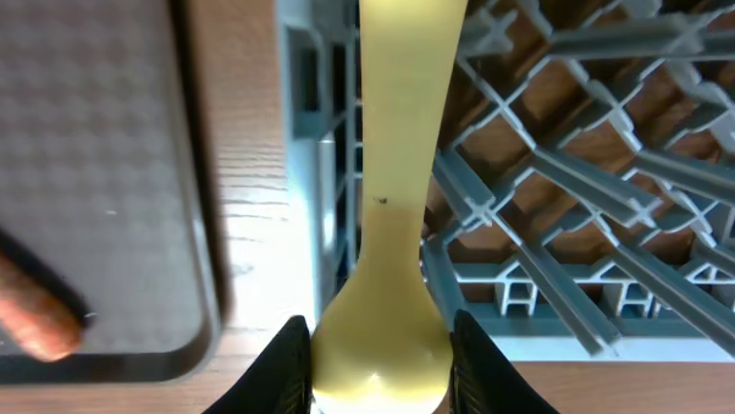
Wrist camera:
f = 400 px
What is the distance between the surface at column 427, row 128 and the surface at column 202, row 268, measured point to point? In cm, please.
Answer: 19.4
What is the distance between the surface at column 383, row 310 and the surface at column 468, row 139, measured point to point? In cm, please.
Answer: 14.1
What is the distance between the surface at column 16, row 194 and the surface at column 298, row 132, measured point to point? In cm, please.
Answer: 20.8
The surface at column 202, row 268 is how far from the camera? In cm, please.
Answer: 23.3
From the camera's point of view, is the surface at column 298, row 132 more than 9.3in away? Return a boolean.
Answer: false
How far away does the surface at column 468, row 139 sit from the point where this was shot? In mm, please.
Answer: 210
